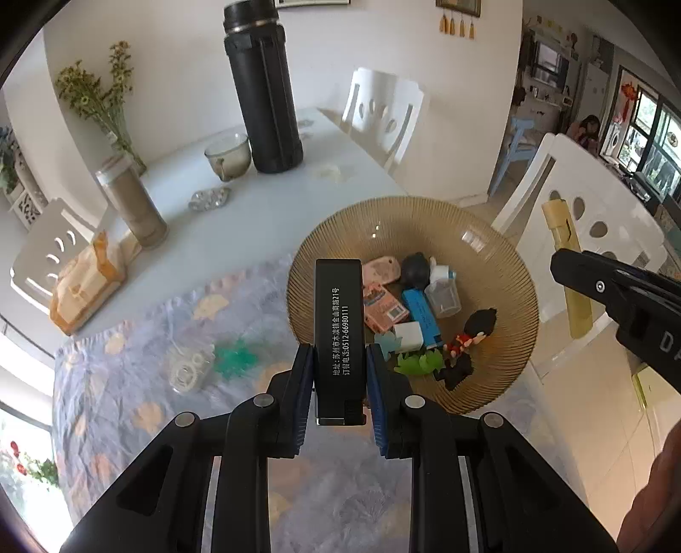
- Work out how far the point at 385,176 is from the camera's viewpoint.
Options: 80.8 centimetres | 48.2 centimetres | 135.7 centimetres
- 48.2 centimetres
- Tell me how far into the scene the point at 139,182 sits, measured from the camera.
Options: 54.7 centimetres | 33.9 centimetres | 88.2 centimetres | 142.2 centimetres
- 33.9 centimetres
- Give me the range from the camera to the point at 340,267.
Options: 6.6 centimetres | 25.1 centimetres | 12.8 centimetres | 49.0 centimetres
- 12.8 centimetres
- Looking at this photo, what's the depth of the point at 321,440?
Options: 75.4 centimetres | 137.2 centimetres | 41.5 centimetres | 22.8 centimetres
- 22.8 centimetres
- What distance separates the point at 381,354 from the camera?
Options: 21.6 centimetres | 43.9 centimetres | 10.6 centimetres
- 10.6 centimetres
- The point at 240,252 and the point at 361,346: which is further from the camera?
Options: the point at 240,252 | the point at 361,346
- the point at 240,252
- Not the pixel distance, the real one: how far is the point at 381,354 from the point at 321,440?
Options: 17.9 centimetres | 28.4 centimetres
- 17.9 centimetres
